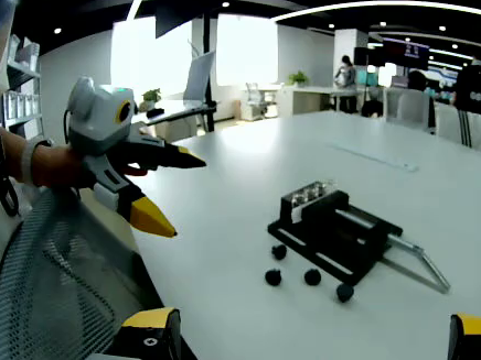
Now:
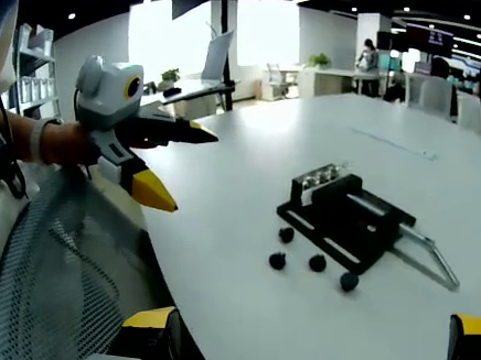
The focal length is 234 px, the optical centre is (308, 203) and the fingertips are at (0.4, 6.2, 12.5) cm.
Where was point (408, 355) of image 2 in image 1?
[408, 357]
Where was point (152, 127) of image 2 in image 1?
[142, 151]
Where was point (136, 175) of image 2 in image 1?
[134, 203]
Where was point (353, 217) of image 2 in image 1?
[342, 231]
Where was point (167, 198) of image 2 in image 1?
[165, 224]
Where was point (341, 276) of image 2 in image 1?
[336, 288]
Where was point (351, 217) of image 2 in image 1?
[340, 231]
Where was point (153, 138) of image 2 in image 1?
[143, 163]
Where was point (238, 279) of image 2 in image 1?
[236, 296]
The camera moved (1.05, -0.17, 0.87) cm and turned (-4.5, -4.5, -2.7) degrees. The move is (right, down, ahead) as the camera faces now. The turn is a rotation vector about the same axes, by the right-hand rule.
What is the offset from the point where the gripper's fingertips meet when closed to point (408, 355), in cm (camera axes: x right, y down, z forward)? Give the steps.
Same point in image 1: (408, 357)
Lens distortion: too large to triangulate
Depth ≈ 16.4 cm
Right of the camera ≈ 9.0 cm
Down from the camera ≈ 13.7 cm
From the fingertips = (right, down, depth) - fingertips = (9.0, 13.7, 16.4) - (0.4, 6.2, 12.5) = (8.6, 7.5, 3.9) cm
Would closing now pinch that exact spot? no
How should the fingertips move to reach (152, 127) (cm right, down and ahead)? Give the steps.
Same point in image 1: (142, 151)
Lens distortion: noticeable, but triangulation still works here
Without the rotation = (142, 151) rotated by (4.5, 4.5, 2.7) degrees = (168, 127)
Shift in x = 168 - 152 = 16 px
Pixels from centre = 168 - 308 = -140 px
Depth = (focal length · move right - pixels from centre · move ahead) / shift = (234 · 1.05 - (-140) · 0.87) / 16 = (245.7 - (-121.8)) / 16 = 367.5 / 16 = 23.0 cm
Right of the camera ≈ -19.2 cm
Down from the camera ≈ -9.4 cm
From the fingertips = (right, down, depth) - fingertips = (-19.2, -9.4, 23.0) - (0.4, 6.2, 12.5) = (-19.6, -15.6, 10.5) cm
Would closing now pinch that exact spot? no
